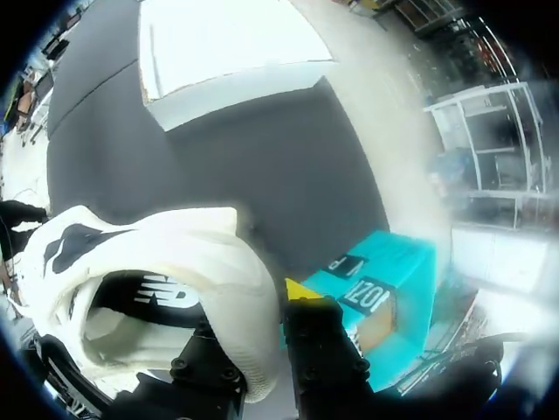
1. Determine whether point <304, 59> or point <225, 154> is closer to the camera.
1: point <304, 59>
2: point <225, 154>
1
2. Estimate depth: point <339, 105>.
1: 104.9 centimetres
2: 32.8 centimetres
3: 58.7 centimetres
2
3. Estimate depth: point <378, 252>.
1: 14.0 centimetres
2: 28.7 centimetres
2
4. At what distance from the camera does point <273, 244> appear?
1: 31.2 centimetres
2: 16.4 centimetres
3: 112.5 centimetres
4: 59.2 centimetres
1
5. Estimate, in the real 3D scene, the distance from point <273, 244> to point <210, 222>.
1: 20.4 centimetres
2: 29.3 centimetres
1
